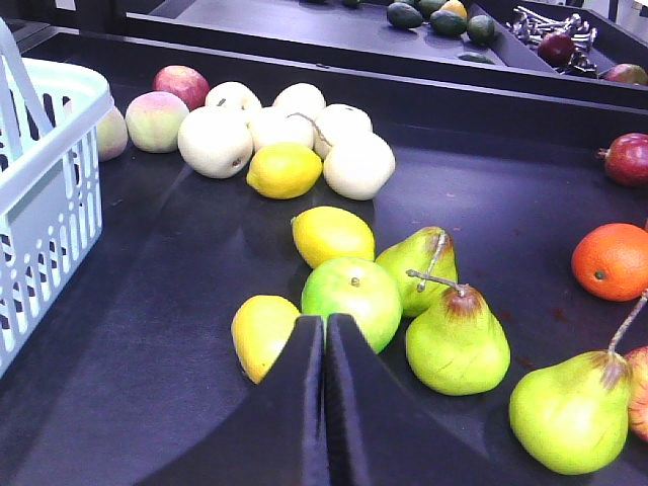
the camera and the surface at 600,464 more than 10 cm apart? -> Yep.
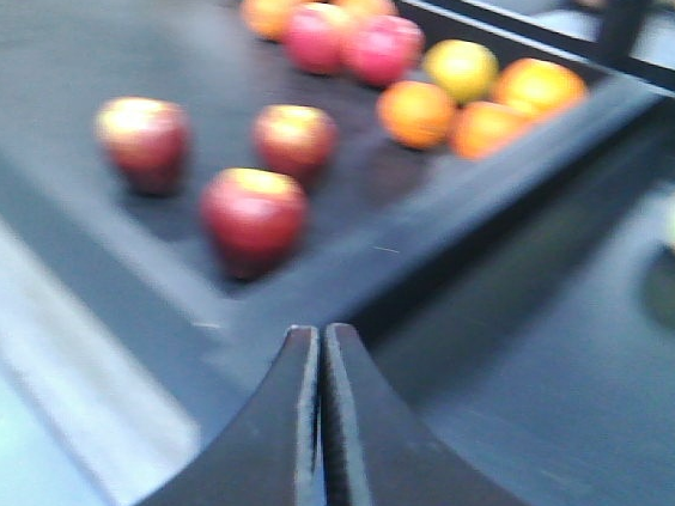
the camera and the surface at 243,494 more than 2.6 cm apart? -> Yep.
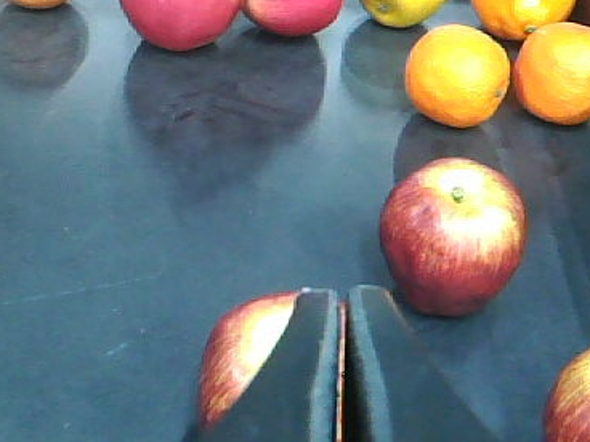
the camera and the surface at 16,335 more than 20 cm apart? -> Yep.
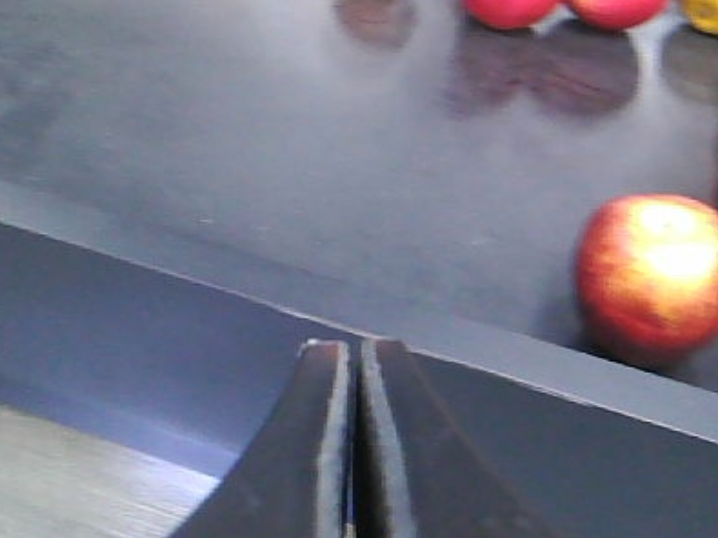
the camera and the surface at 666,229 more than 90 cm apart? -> Nope.
